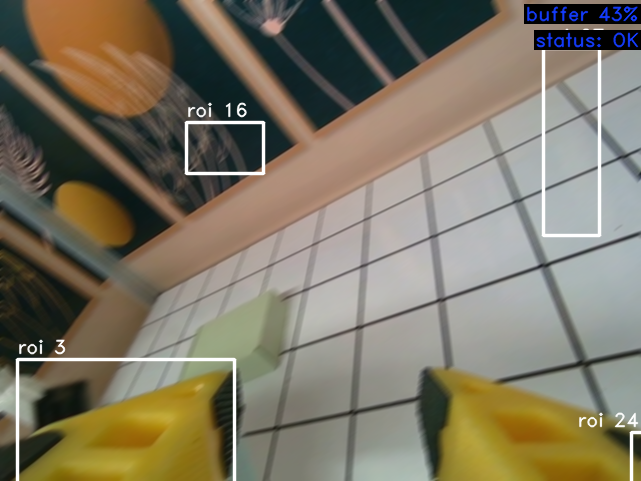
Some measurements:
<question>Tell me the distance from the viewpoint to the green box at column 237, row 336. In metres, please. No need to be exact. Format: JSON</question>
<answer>{"result_m": 0.53}</answer>
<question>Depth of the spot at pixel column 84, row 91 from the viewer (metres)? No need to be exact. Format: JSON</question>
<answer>{"result_m": 0.68}</answer>
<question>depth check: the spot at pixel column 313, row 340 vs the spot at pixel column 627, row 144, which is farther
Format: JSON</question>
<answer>{"result": "spot at pixel column 313, row 340"}</answer>
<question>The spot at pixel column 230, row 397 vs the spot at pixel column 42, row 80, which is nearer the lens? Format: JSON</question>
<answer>{"result": "spot at pixel column 230, row 397"}</answer>
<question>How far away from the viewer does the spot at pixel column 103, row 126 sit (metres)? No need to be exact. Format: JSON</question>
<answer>{"result_m": 0.72}</answer>
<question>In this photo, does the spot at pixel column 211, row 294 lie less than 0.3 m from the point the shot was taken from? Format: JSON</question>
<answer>{"result": false}</answer>
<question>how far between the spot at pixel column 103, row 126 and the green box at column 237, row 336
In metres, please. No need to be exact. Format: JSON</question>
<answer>{"result_m": 0.48}</answer>
